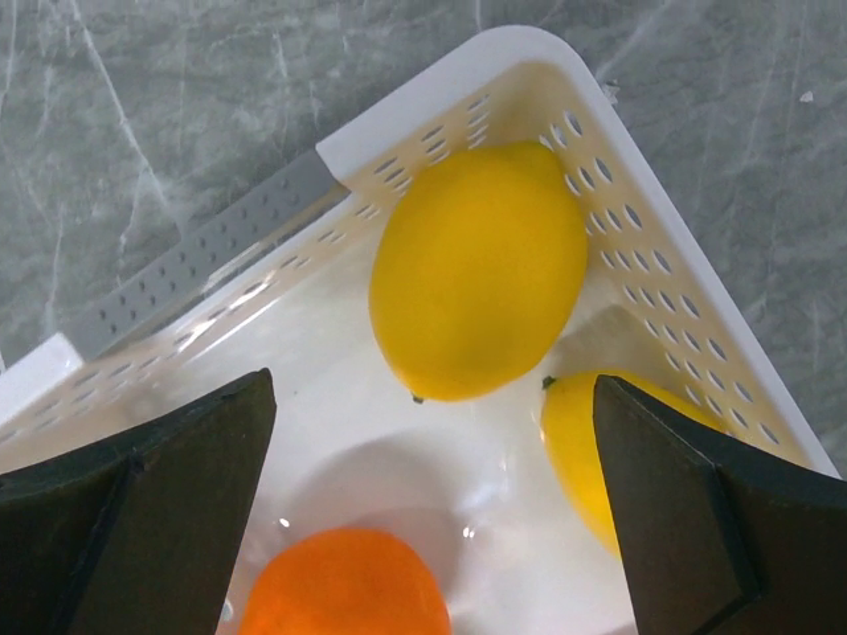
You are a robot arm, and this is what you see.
Camera distance of the lemon seen at (479, 267)?
Options: 0.36 metres | 1.65 metres | 0.17 metres | 0.77 metres

0.17 metres

Quick check: fingertips to the white basket seen at (428, 470), along the approach axis, how far?
Options: 0.02 metres | 0.04 metres

0.02 metres

What is the separation between the fingertips and the orange seen at (346, 585)?
Options: 0.14 metres | 0.03 metres | 0.08 metres | 0.05 metres

0.08 metres

left or right of the gripper, the lemon seen at (479, 267)?
Options: left | right

right

